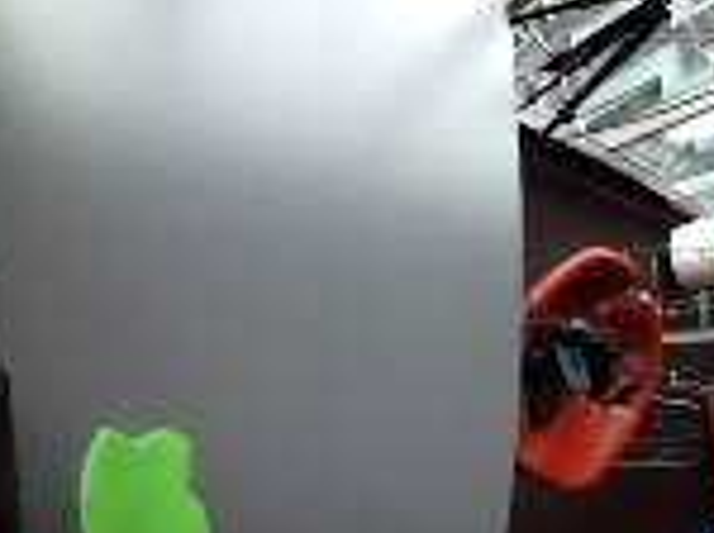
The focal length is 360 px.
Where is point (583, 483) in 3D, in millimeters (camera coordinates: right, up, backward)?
(469, -493, -625)

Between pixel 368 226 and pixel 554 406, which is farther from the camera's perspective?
pixel 554 406

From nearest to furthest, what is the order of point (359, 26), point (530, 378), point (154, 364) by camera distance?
point (154, 364)
point (359, 26)
point (530, 378)

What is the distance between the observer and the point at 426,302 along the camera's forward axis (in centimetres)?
19.4

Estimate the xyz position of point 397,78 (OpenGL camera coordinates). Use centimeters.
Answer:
(2.3, 11.8, -20.6)

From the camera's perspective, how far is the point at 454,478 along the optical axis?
7.36 inches

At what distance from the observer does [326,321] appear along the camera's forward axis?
17.3 centimetres

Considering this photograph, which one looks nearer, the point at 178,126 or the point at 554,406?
the point at 178,126

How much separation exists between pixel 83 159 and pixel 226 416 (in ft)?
0.43

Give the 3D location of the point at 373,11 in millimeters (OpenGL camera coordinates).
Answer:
(7, 172, -207)

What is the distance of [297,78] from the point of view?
18.2cm

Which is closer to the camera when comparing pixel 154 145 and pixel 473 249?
pixel 154 145

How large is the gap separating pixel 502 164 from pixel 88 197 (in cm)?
24.5

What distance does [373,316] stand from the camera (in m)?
0.18

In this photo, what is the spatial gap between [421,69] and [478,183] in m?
0.09

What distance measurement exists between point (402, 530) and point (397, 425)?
6.3 cm

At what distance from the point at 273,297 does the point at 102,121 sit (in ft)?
0.39

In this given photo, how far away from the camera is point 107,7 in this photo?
146mm

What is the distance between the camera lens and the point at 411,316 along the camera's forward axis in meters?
0.19

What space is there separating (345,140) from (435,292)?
98 mm

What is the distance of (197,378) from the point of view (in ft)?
0.49

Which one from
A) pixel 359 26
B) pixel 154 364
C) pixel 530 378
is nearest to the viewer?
pixel 154 364

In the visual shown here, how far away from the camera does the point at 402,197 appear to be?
7.76 inches
